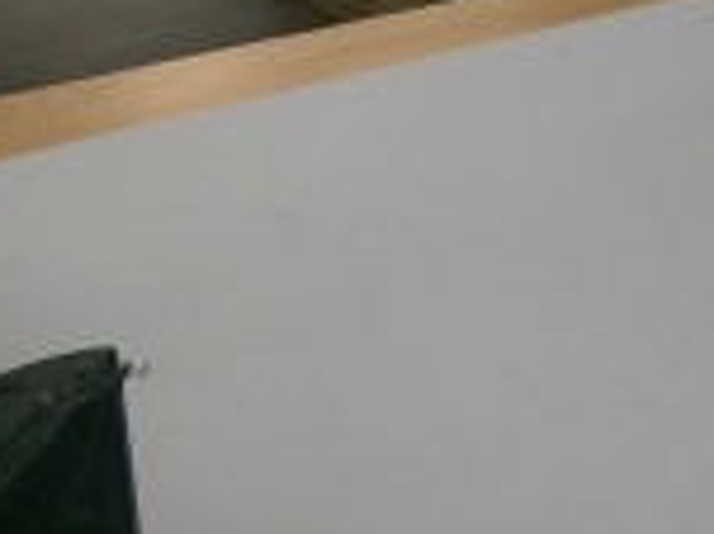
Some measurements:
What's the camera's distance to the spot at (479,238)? approx. 0.41m
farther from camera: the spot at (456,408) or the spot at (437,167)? the spot at (437,167)
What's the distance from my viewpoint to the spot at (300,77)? approx. 0.55m
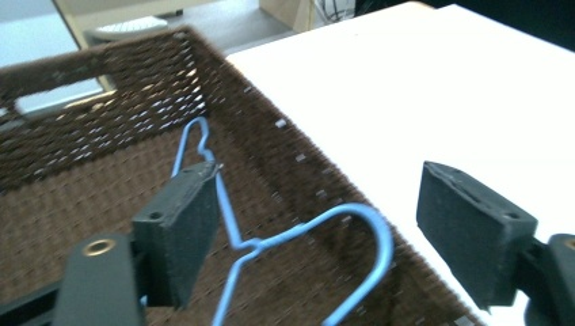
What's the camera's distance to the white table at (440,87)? approx. 0.44m
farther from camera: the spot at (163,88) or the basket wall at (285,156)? the spot at (163,88)
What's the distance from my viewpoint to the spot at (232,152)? approx. 0.34m
